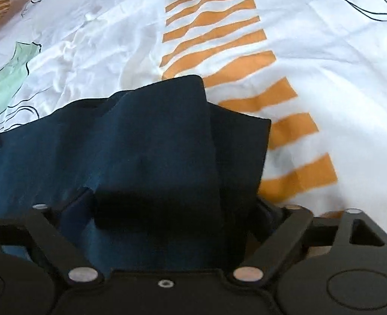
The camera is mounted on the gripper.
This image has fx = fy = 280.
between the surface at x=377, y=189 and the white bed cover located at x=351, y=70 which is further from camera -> the white bed cover located at x=351, y=70
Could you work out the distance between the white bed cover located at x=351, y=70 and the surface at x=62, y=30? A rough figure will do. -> 45 cm
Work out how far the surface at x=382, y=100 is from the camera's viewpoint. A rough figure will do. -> 12 cm
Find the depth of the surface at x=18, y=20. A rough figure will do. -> 65 cm
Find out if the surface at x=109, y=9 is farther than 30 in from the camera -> no
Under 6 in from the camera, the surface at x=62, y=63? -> no
